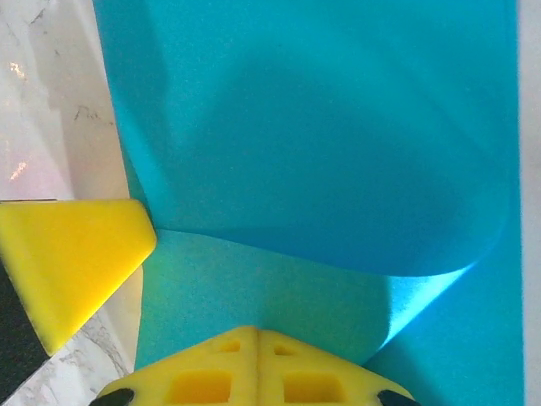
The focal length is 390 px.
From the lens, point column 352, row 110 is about 2.7in away.
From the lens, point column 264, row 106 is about 3.1in away.
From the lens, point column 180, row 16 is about 3.5in away.
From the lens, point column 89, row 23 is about 4.5in away.
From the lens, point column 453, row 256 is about 2.5in away.
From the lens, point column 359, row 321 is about 2.9in away.
